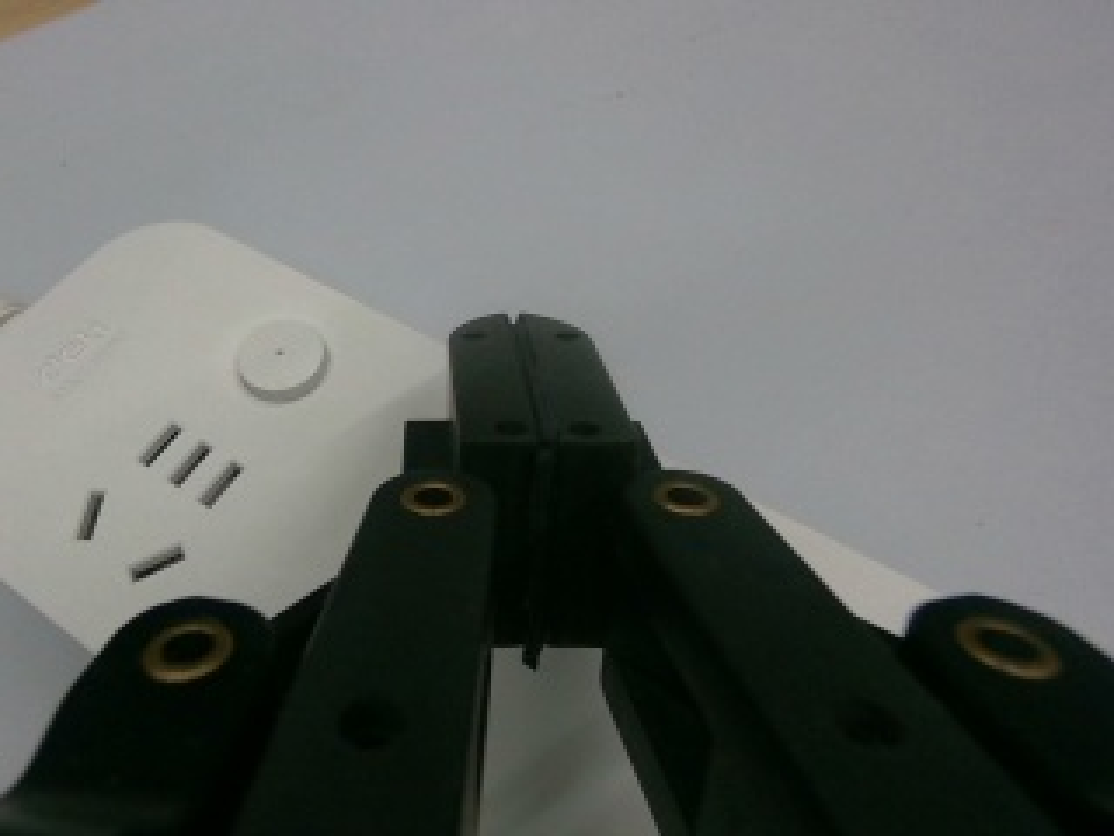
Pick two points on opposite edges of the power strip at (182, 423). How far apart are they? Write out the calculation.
Real size ≈ 6.6 cm
Endpoints: (38, 604), (301, 275)
Size in the image = sqrt((301 - 38)^2 + (604 - 275)^2) = 421 px
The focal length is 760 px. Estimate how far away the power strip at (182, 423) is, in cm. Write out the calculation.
Distance from the camera = focal length * real size / size in the image = 760 * 6.6 / 421 = 11.9 cm
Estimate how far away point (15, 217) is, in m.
0.190
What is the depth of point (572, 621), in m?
0.087
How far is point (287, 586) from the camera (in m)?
0.104
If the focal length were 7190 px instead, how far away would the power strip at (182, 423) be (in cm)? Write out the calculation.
Distance from the camera = focal length * real size / size in the image = 7190 * 6.6 / 421 = 112.7 cm
